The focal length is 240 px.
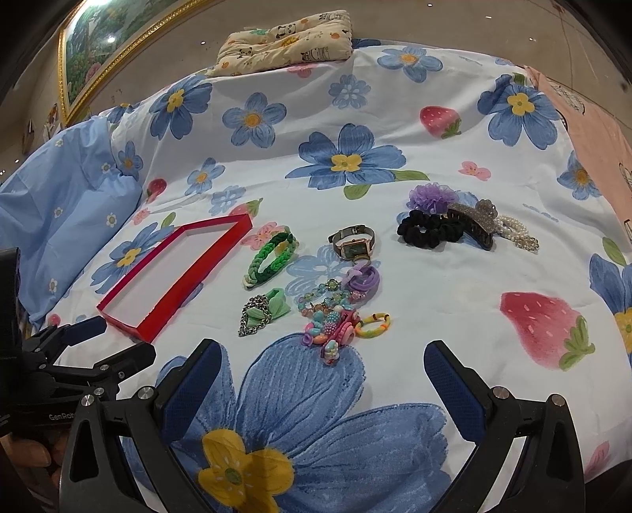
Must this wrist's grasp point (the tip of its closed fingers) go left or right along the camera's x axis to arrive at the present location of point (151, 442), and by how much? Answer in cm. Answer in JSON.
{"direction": "left", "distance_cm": 4.7}

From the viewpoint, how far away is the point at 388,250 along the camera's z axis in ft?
0.966

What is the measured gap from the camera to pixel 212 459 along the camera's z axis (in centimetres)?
12.1

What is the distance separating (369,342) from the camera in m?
0.192

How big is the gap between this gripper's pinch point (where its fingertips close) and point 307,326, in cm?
9.3

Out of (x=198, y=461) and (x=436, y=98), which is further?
(x=436, y=98)

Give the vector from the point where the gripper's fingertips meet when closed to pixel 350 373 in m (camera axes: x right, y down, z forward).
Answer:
(0.021, 0.040, 0.039)

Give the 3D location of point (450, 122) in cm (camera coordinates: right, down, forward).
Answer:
(33.1, -38.1, 47.4)

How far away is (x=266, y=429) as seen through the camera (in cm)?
14.0

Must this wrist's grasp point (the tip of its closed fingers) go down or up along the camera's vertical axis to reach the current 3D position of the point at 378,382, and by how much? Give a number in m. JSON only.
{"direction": "down", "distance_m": 0.044}

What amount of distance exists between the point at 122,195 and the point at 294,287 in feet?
2.703

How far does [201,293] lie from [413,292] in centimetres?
26.6

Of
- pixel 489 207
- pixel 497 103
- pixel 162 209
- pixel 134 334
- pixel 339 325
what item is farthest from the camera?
pixel 162 209

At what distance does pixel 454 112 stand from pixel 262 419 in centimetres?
71.8

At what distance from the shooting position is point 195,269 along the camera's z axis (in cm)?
31.7

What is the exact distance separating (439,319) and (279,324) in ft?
0.494

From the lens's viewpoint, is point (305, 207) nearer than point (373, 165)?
Yes

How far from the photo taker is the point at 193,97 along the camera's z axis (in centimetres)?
51.8

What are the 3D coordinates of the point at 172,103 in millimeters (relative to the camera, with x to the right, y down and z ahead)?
(-475, -536, 526)

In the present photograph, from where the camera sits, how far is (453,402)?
0.076m

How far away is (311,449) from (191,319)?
20.9cm

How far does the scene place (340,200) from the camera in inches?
16.53

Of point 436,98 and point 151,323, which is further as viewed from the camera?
point 436,98

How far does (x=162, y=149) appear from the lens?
0.617 meters

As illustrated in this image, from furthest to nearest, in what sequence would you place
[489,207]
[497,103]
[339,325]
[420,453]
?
1. [497,103]
2. [489,207]
3. [339,325]
4. [420,453]

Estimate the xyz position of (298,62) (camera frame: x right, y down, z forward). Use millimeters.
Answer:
(-62, -585, 491)

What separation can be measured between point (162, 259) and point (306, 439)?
0.470 metres
